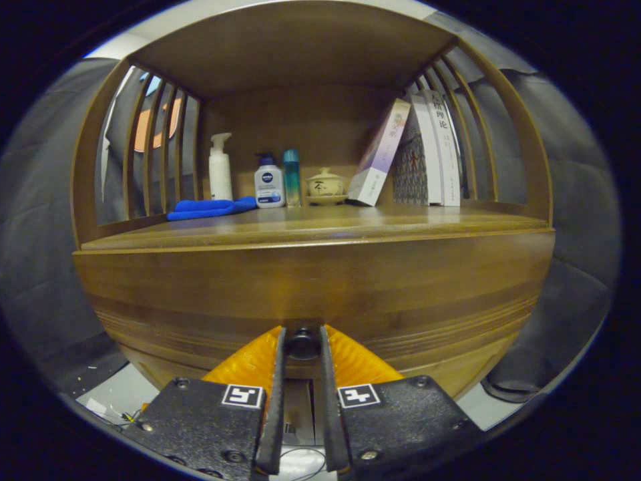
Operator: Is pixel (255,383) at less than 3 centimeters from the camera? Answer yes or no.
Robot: No.
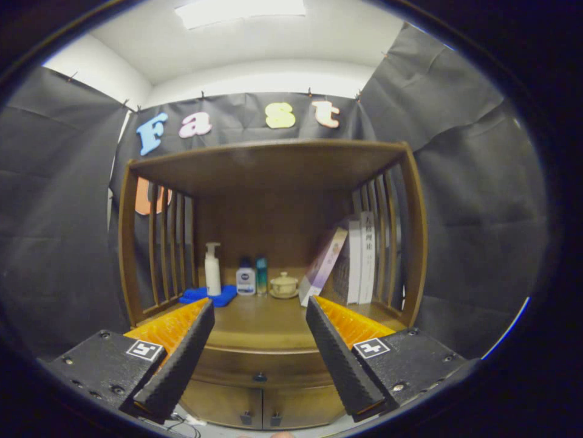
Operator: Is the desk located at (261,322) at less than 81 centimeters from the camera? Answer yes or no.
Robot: Yes.
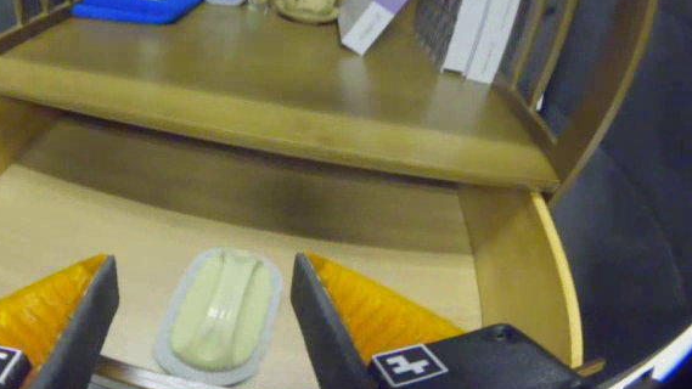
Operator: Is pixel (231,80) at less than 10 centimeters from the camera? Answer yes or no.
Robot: No.
